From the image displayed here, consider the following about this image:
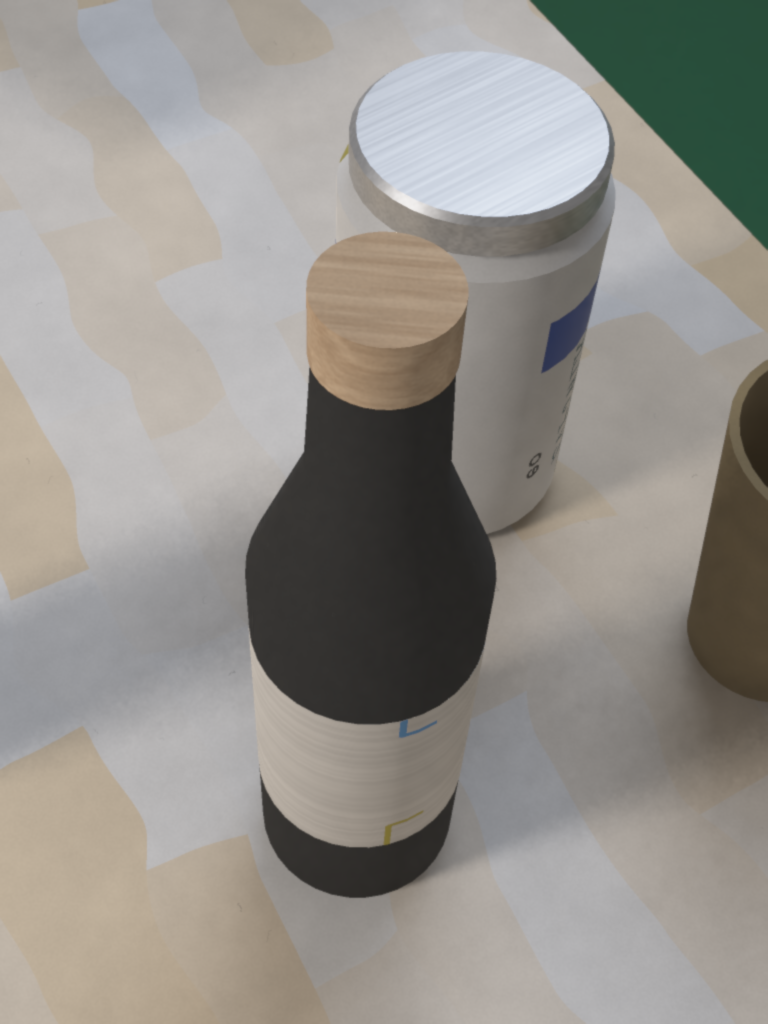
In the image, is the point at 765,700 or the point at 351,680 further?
the point at 765,700

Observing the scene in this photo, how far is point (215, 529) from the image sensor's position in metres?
0.505

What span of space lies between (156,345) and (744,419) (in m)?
0.244

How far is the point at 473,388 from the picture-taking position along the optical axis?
1.419ft

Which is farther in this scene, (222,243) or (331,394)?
(222,243)

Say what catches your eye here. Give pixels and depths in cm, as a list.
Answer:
- bottle (370, 579): 29.9 cm

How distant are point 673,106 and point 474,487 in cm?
164.9

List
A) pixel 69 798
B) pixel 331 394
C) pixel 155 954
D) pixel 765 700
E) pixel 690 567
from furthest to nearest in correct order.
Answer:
pixel 690 567
pixel 765 700
pixel 69 798
pixel 155 954
pixel 331 394

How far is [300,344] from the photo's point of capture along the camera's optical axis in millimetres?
559

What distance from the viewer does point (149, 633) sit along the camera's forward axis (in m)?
0.478

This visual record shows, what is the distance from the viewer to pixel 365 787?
36.2cm

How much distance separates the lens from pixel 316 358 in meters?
0.261

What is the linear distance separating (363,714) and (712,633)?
172mm

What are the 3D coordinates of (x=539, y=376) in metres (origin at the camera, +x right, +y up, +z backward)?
(0.049, 0.043, -0.438)

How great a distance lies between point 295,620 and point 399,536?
0.117 feet

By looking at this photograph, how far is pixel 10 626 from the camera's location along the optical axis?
0.477 m

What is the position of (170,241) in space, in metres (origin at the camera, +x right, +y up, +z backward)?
(-0.090, 0.115, -0.590)

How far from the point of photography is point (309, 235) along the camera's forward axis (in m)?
0.596
